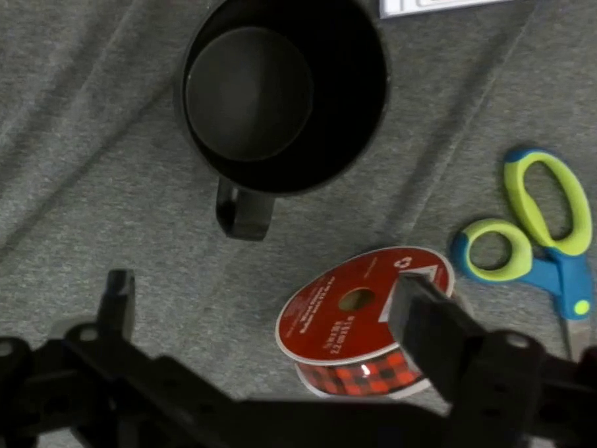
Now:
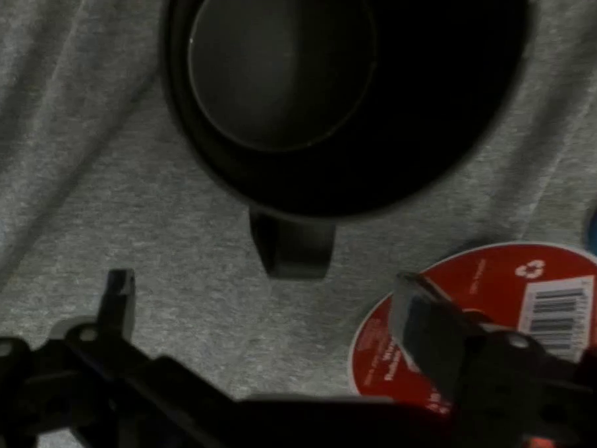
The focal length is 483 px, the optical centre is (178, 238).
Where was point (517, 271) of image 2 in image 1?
[395, 265]
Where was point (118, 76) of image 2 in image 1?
[131, 94]
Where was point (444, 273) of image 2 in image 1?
[349, 267]
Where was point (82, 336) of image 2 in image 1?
on the gripper
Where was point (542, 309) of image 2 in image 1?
hidden
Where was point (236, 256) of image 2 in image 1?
[202, 240]
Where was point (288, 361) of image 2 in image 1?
[232, 327]
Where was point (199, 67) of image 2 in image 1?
[191, 96]
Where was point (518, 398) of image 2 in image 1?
on the gripper
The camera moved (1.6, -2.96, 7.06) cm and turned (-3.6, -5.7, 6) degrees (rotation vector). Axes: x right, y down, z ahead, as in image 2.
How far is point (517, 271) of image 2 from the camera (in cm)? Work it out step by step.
Same point in image 1: (395, 265)
Lens distortion: small
Corrected for the turn = (395, 265) rotated by (3.6, 5.7, -6) degrees = (456, 209)
Disparity in y = 209 - 271 = -62 px
Pixels from centre = 209 - 238 = -29 px
Depth = (focal length * move down - pixels from centre * move ahead) / disparity = (483 * (-2.96) - (-29) * 7.06) / (-62) = (-1429.68 - (-204.74)) / (-62) = -1224.94 / (-62) = 19.8 cm
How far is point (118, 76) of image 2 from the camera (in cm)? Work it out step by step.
Same point in image 1: (131, 94)
Lens distortion: small
Corrected for the turn = (131, 94) rotated by (3.6, 5.7, -6) degrees = (162, 65)
Disparity in x = 162 - 118 = 44 px
Pixels from centre = 162 - 178 = -16 px
Depth = (focal length * move right - pixels from centre * move ahead) / disparity = (483 * 1.6 - (-16) * 7.06) / 44 = (772.8 - (-112.96)) / 44 = 885.76 / 44 = 20.1 cm
